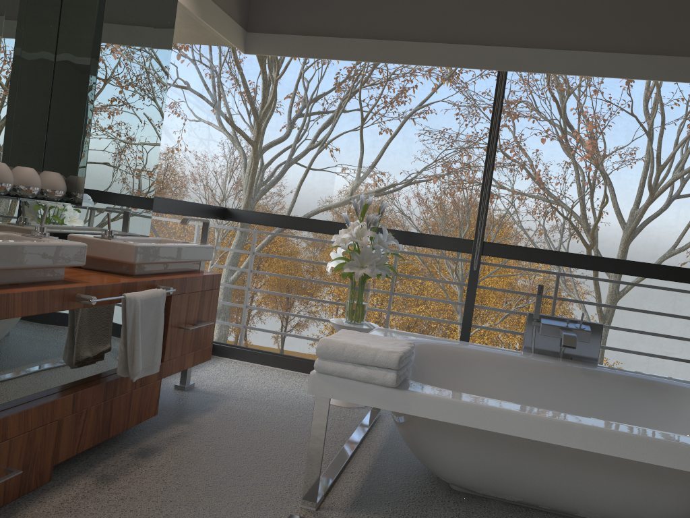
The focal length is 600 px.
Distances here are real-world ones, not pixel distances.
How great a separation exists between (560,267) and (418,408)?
55.3 feet

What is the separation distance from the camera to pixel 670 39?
361cm

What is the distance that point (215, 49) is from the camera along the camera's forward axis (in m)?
6.27

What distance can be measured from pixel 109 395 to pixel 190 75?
4.15 meters

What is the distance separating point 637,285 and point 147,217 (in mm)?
5329

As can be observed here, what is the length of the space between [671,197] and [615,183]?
1226 centimetres

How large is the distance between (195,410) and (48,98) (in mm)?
1689

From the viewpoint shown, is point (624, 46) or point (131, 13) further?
point (624, 46)

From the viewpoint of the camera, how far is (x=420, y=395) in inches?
82.5

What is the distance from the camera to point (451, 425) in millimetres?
2301

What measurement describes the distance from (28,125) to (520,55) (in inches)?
113

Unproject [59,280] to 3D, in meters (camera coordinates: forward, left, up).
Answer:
(2.22, 1.06, -0.10)

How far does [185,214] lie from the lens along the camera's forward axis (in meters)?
3.79

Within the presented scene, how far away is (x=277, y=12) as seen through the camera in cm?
420

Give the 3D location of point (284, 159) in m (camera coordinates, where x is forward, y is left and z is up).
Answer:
(6.57, 0.67, 1.03)

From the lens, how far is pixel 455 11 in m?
3.91

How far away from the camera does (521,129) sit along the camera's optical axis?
571cm

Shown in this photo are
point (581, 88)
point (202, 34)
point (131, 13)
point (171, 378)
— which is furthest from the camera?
point (202, 34)

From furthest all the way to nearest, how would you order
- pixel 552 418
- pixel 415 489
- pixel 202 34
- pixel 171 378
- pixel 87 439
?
pixel 202 34
pixel 171 378
pixel 415 489
pixel 87 439
pixel 552 418

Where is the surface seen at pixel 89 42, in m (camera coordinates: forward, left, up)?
(2.76, 1.18, 0.97)

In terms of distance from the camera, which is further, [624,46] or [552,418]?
[624,46]

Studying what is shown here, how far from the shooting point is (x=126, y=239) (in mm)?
2976

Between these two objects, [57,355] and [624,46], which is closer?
[57,355]
